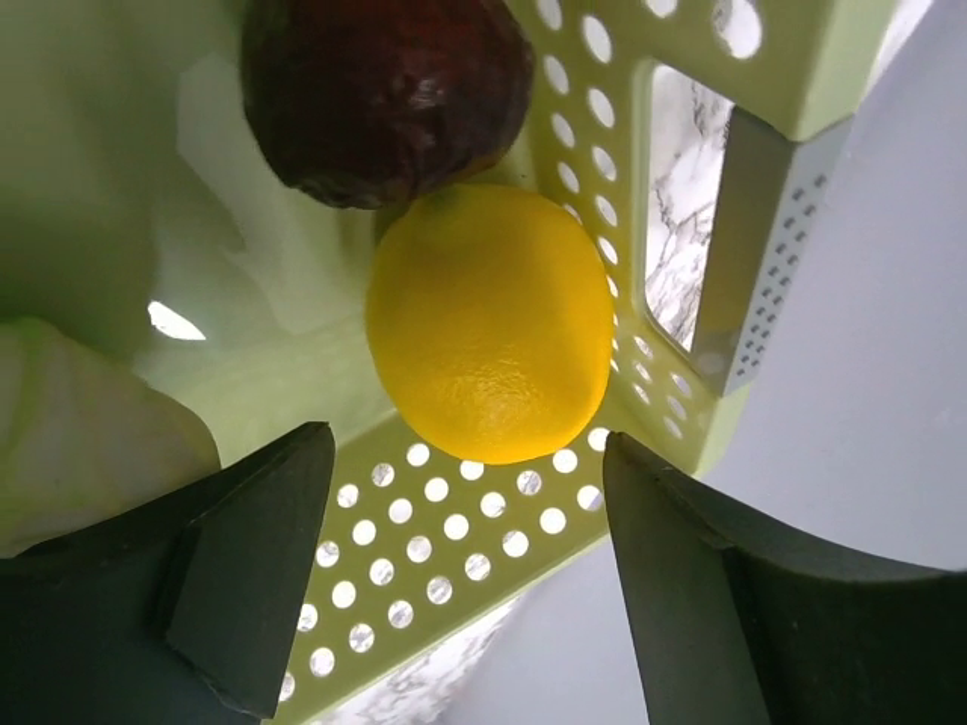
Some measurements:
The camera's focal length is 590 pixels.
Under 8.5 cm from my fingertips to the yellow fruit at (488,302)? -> yes
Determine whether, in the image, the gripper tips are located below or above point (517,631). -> above
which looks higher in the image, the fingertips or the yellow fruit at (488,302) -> the yellow fruit at (488,302)
